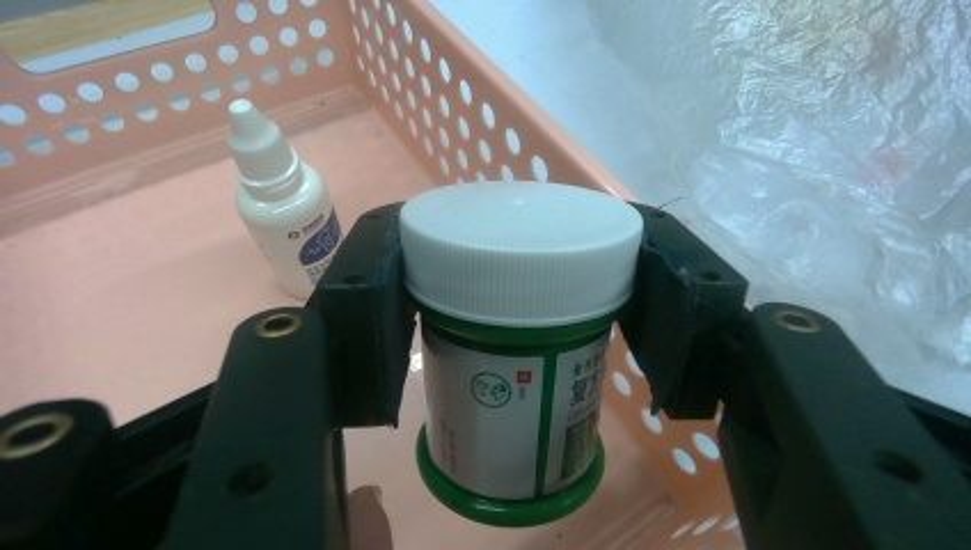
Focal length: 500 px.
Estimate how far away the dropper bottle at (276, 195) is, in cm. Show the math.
Physical span ≈ 2.9 cm
Edges: (242, 216), (316, 171)
Apparent span = √((316 − 242)² + (216 − 171)²) = 87 px
Depth = focal length × physical span / apparent span = 500 × 2.9 / 87 = 16.7 cm
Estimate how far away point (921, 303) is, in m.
0.214
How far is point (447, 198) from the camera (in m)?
0.088
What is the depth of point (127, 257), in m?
0.215
